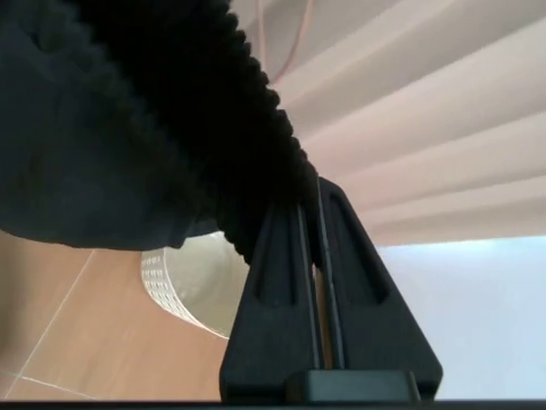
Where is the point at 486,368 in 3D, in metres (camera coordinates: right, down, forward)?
(0.518, 0.396, 0.886)

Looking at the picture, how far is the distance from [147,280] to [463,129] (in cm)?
91.4

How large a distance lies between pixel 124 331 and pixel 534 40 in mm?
1181

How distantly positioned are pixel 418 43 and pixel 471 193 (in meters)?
0.477

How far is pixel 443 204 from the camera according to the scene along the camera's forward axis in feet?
3.414

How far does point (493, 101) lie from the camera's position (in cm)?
68.0

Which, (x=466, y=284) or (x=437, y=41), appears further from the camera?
(x=466, y=284)

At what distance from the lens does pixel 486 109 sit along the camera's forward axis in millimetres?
701

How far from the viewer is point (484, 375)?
0.880m

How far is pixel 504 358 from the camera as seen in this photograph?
0.869 meters

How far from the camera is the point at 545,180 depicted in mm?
817

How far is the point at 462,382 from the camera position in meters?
0.908

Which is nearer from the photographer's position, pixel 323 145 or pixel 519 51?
pixel 519 51

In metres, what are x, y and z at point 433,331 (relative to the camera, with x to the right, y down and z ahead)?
(0.453, 0.356, 1.032)

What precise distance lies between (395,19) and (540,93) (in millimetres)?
283

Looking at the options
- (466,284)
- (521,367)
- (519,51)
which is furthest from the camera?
(466,284)

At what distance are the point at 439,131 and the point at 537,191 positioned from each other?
299 millimetres

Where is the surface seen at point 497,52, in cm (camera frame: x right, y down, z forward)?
(36.3, -24.5, 58.9)

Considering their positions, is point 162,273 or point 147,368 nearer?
point 162,273

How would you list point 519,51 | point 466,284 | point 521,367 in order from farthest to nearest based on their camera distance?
point 466,284 → point 521,367 → point 519,51

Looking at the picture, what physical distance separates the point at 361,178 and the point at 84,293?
0.856 meters

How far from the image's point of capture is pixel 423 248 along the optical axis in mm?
1212

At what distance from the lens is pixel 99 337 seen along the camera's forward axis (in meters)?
1.062
